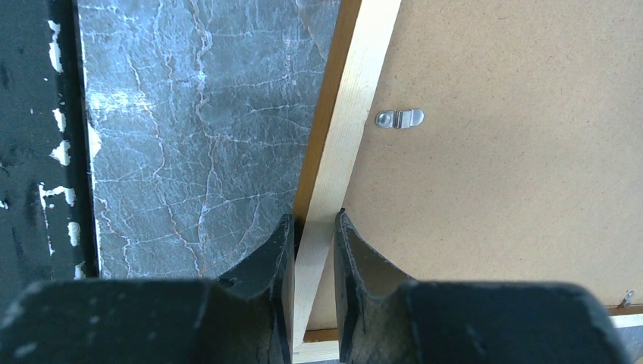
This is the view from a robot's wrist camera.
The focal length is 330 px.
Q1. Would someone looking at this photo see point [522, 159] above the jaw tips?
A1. Yes.

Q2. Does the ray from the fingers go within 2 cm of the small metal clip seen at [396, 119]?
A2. No.

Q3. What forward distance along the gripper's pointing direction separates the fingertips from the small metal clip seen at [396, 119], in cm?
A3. 3.0

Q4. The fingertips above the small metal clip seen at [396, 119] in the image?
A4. No.

